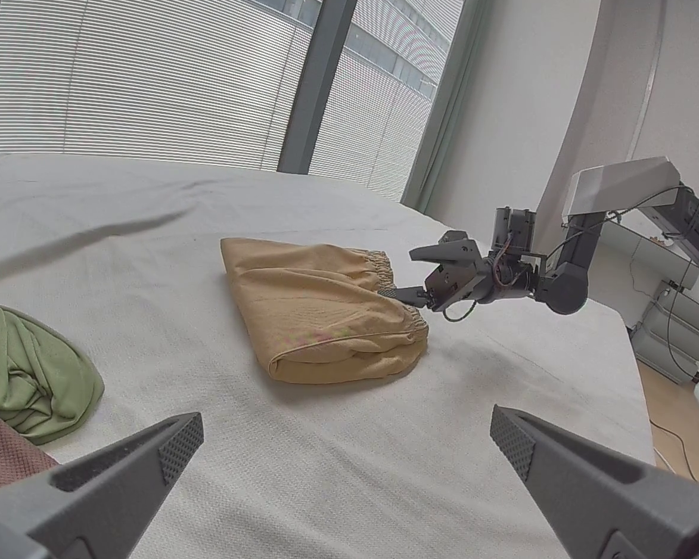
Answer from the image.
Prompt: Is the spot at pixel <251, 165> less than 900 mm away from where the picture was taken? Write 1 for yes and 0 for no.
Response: 0

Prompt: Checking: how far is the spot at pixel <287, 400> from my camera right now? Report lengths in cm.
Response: 26.6 cm

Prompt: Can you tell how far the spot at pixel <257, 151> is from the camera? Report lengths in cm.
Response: 133.0 cm

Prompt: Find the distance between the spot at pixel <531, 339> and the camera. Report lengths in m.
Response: 0.517 m

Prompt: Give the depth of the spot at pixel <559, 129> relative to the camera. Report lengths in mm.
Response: 1593 mm

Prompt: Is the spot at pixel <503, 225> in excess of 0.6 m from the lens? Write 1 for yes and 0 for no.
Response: 0

